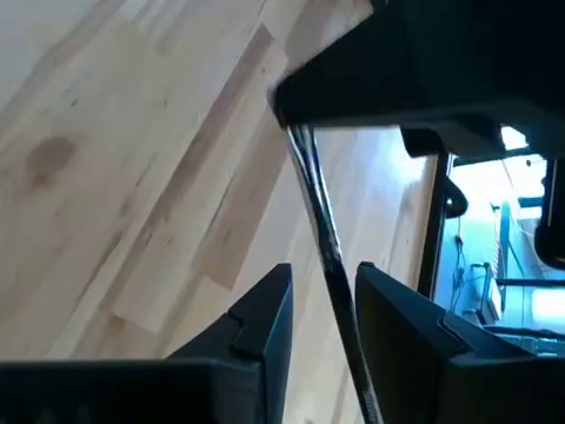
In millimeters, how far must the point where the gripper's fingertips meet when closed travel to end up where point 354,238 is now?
342

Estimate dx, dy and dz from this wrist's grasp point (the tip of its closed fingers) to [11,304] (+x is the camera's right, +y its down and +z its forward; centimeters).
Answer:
(-14.8, 2.7, 8.3)

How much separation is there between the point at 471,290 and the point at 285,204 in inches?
124.24

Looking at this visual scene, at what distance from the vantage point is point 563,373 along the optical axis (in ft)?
0.115

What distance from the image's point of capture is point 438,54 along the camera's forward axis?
90mm

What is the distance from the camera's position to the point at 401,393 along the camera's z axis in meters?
0.072

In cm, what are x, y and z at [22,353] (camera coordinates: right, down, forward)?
(-12.9, 7.1, 19.2)

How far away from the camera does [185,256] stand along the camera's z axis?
0.269 meters

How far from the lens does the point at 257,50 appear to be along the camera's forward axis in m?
0.349

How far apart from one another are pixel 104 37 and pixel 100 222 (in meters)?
0.116

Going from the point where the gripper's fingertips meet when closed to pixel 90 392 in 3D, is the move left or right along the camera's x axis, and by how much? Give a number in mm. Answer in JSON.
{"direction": "left", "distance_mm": 32}

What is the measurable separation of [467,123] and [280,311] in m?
0.086

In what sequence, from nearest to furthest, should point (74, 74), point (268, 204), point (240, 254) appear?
point (74, 74) < point (240, 254) < point (268, 204)

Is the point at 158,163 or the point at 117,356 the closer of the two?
the point at 117,356

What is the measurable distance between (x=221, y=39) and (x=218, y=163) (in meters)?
0.106

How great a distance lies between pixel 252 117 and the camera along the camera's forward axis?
0.335 meters

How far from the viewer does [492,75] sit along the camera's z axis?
0.088 m

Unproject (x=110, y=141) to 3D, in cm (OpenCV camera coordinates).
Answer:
(-10.6, -4.3, 23.8)

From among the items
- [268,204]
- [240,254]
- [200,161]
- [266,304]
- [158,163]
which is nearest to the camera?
[266,304]

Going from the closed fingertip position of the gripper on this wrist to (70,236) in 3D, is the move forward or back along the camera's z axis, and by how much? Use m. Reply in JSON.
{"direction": "forward", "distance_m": 0.106}

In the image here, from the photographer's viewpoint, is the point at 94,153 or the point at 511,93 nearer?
the point at 511,93

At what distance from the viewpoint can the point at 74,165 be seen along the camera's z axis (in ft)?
0.724

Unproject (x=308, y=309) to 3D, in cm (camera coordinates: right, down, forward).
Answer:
(2.6, 9.3, 36.6)

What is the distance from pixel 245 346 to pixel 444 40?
0.082m

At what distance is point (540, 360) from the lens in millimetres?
38

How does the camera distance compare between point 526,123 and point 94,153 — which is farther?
point 94,153

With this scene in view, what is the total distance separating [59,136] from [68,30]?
6.5 centimetres
